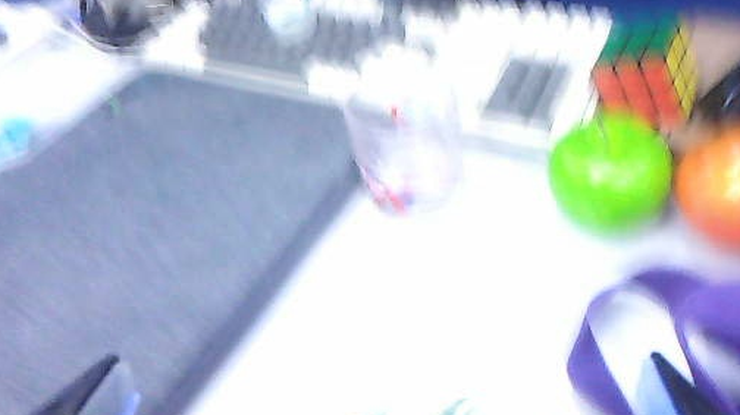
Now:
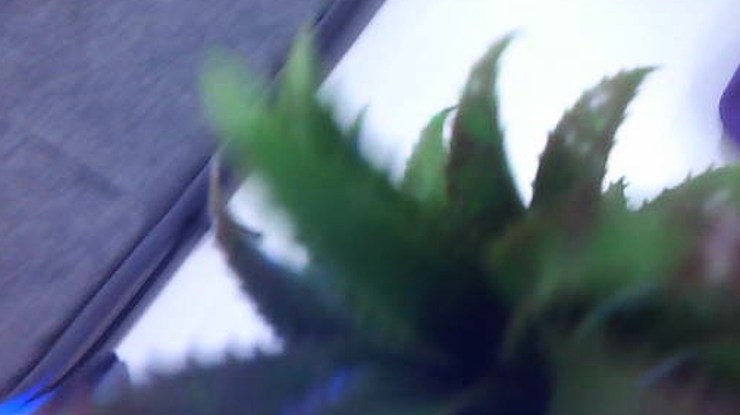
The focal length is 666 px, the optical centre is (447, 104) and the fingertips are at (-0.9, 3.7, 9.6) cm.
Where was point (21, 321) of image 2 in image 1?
out of view
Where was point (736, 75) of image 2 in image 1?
[578, 341]
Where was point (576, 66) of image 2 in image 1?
[455, 324]
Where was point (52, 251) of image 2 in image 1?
out of view
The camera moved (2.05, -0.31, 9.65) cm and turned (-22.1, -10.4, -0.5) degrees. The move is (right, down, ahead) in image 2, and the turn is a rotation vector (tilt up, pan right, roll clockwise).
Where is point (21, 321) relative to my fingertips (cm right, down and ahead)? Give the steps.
In image 1: out of view, so can't triangulate
Depth ≈ 28.5 cm
Right of the camera = (x − centre x) × depth / focal length = (21 − 447) × 28.5 / 666 = -18.2 cm
Down from the camera = (y − centre y) × depth / focal length = (321 − 104) × 28.5 / 666 = 9.3 cm
Offset = (right, down, depth) − fingertips = (-18.2, 9.3, 28.5) − (-0.9, 3.7, 9.6) = (-17.3, 5.6, 18.9) cm
Would the fingertips close on that exact spot? no
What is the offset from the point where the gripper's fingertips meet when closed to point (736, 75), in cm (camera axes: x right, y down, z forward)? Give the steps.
In image 1: (578, 341)
Lens distortion: small
Corrected for the turn = (578, 341) rotated by (22.1, 10.4, 0.5) degrees = (698, 81)
Disparity in x = 698 − 736 = -38 px
Pixels from centre = 698 − 447 = 251 px
Depth = (focal length × move right − pixels from centre × move ahead) / disparity = (666 × 2.05 − 251 × 9.65) / (-38) = (1365.3 − 2422.15) / (-38) = -1056.85 / (-38) = 27.8 cm
Right of the camera = (x − centre x) × depth / focal length = (736 − 447) × 27.8 / 666 = 12.1 cm
Down from the camera = (y − centre y) × depth / focal length = (75 − 104) × 27.8 / 666 = -1.2 cm
Offset = (right, down, depth) − fingertips = (12.1, -1.2, 27.8) − (-0.9, 3.7, 9.6) = (13.0, -4.9, 18.2) cm
Would the fingertips close on that exact spot? no
